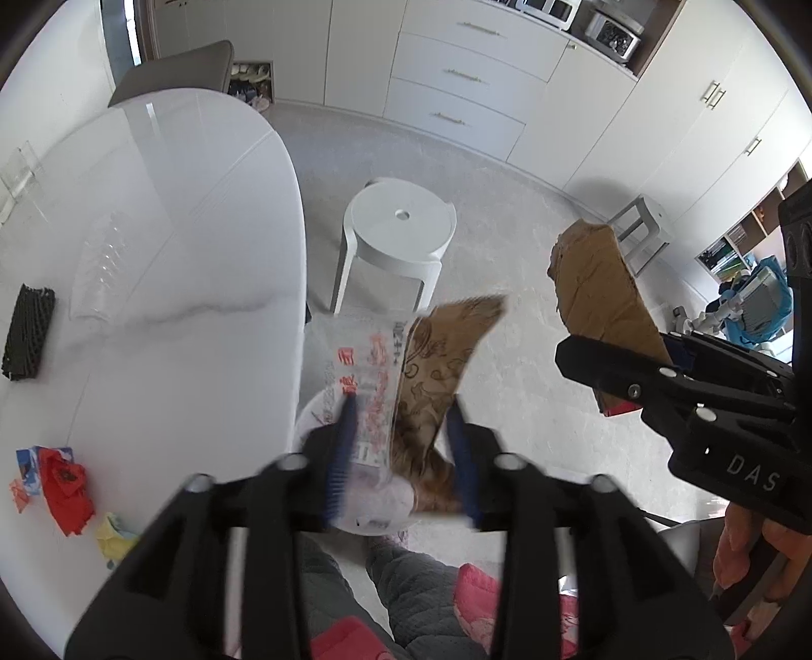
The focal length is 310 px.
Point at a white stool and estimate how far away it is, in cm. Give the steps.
Position in the image: (399, 225)
Opposite edges: (341, 242), (441, 257)
Size in the image = sqrt((441 - 341)**2 + (257 - 242)**2) = 101 px
Real size ~ 23.8 cm
Depth = focal length * real size / size in the image = 310 * 23.8 / 101 = 73.0 cm
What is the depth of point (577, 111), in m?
1.118
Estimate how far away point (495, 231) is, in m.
1.386
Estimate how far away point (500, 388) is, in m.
1.074
